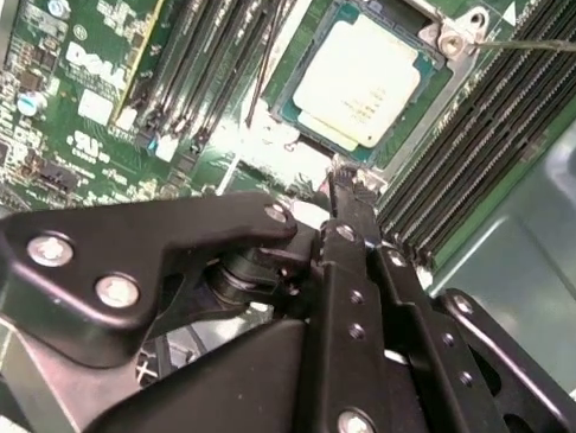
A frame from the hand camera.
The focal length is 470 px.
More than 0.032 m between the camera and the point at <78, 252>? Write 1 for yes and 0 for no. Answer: 1
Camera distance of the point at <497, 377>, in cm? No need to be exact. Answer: It's 11 cm away.
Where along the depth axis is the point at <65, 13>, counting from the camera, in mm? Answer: Depth: 196 mm.
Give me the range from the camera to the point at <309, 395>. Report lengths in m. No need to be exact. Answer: Somewhere near 0.07 m.
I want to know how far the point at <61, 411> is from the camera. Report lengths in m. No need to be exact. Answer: 0.06 m or so.
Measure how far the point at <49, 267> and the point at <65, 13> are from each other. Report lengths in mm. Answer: Straight line: 166 mm.
